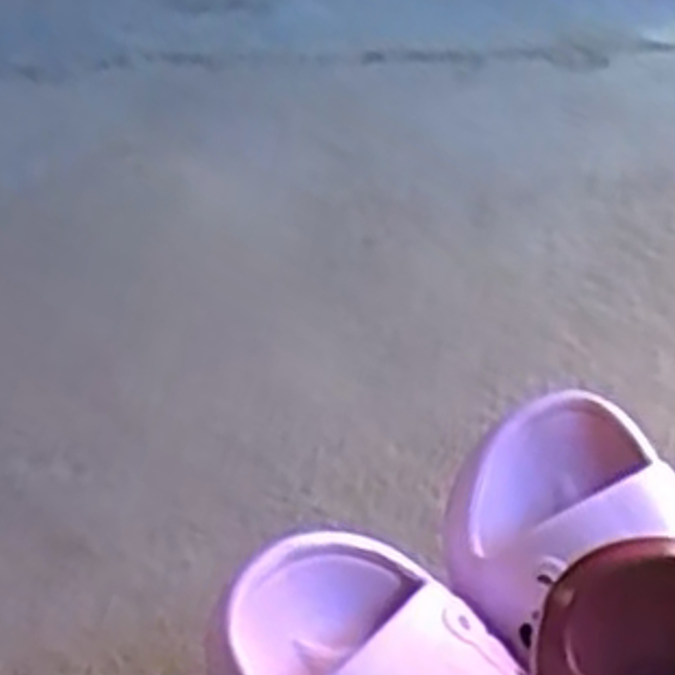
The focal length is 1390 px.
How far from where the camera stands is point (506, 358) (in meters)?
0.884

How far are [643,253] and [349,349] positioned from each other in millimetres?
228

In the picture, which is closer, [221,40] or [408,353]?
[408,353]

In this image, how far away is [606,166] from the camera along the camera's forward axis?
102.6cm

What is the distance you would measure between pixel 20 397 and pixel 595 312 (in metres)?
0.371

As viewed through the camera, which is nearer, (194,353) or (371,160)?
(194,353)

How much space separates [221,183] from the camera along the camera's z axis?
1.021 metres

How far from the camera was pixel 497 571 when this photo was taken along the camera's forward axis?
0.603 meters

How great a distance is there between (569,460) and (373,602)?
4.51 inches

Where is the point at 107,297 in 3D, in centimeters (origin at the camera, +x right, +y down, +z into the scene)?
(-15.0, -2.5, 94.7)

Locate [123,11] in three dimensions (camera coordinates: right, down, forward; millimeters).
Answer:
(-165, -253, 1148)

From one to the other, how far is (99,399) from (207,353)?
0.074 meters

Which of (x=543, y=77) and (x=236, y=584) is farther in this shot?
(x=543, y=77)

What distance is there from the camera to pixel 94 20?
3.734 ft

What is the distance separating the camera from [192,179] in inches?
40.47

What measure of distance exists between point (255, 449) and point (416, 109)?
14.73 inches

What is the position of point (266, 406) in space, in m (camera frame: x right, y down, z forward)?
(-0.043, 0.042, 0.854)

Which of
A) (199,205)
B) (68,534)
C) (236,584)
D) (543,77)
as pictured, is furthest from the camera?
(543,77)

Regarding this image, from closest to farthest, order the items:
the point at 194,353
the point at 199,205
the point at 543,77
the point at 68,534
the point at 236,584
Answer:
the point at 236,584
the point at 68,534
the point at 194,353
the point at 199,205
the point at 543,77

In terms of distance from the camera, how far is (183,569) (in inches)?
30.47

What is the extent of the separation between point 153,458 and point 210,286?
15.8 cm

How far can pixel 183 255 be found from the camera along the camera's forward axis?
3.202 feet

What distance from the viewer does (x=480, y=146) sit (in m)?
1.053
